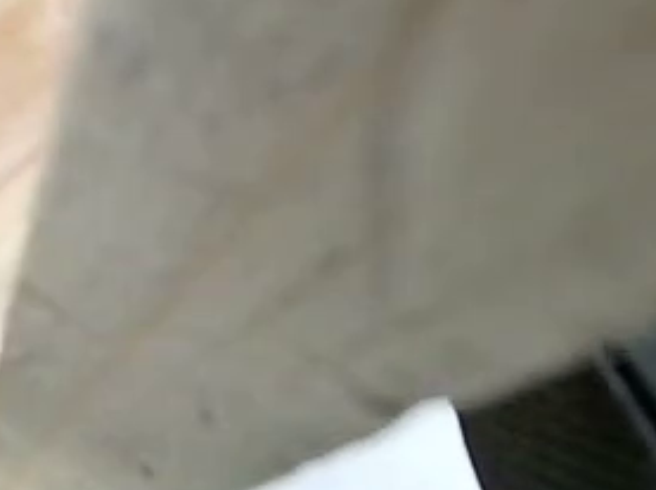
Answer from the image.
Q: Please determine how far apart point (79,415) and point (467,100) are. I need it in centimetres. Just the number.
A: 6.1
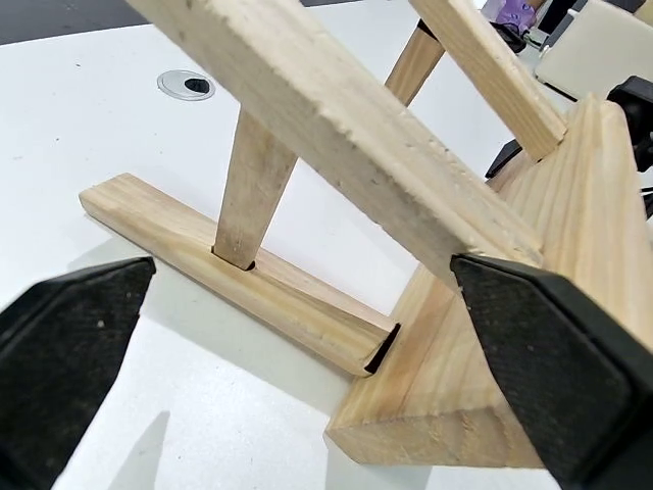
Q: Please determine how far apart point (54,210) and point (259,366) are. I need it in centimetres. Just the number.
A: 17.5
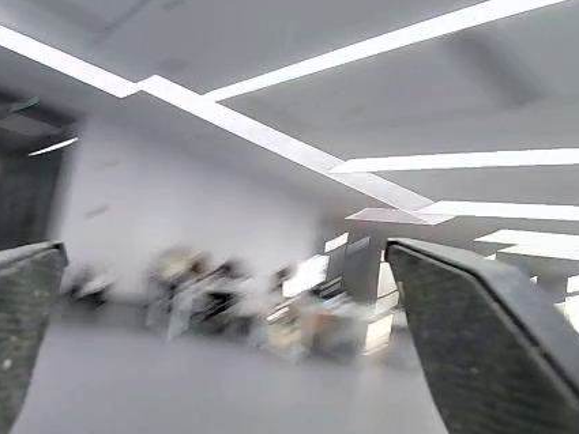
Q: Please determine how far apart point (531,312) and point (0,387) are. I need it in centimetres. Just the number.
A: 8.8
